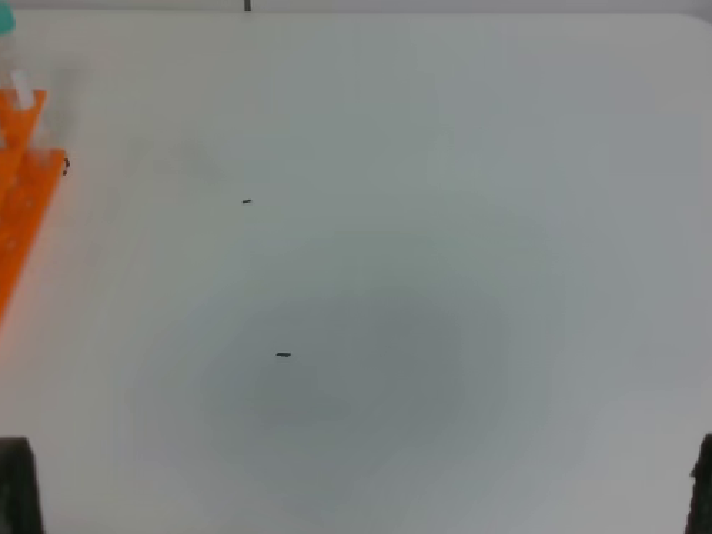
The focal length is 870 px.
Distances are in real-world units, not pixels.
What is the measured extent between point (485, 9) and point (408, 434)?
378 mm

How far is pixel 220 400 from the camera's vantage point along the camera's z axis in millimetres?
437

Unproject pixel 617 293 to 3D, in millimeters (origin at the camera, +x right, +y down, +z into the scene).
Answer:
(145, 15, 489)

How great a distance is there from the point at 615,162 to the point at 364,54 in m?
0.195

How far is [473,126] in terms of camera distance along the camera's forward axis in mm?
582

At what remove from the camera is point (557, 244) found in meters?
0.512

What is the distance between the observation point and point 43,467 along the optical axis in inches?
16.18

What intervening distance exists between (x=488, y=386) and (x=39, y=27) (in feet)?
1.431

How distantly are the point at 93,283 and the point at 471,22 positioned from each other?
352 mm

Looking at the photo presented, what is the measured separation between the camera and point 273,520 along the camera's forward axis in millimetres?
396

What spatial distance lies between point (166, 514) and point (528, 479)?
0.556 feet

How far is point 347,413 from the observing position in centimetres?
43.3

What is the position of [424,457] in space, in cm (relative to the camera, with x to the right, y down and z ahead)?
(3.3, 9.2, 41.8)

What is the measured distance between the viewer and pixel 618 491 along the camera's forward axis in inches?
16.11

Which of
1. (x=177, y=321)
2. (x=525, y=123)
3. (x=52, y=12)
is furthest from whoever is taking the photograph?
(x=52, y=12)

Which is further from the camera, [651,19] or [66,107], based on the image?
[651,19]

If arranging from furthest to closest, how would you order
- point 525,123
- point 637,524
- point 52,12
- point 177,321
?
point 52,12 → point 525,123 → point 177,321 → point 637,524

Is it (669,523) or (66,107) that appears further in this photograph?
(66,107)

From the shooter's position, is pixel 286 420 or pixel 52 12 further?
pixel 52 12

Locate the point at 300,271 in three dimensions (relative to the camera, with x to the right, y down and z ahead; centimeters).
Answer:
(-3.2, 0.3, 49.5)

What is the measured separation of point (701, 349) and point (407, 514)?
0.185 m

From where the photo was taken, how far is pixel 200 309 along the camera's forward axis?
0.476m

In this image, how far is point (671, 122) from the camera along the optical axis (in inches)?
23.15
